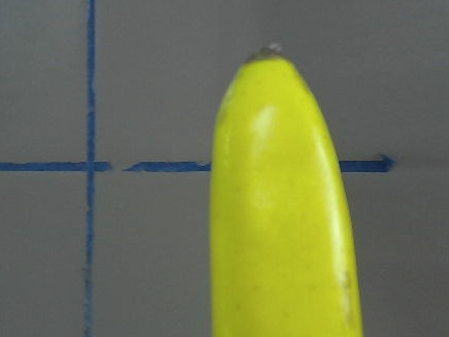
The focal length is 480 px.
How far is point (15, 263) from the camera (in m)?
0.548
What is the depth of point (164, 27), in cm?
48.4
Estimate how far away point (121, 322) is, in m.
0.496
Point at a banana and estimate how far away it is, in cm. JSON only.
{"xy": [287, 330], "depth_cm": 12.5}
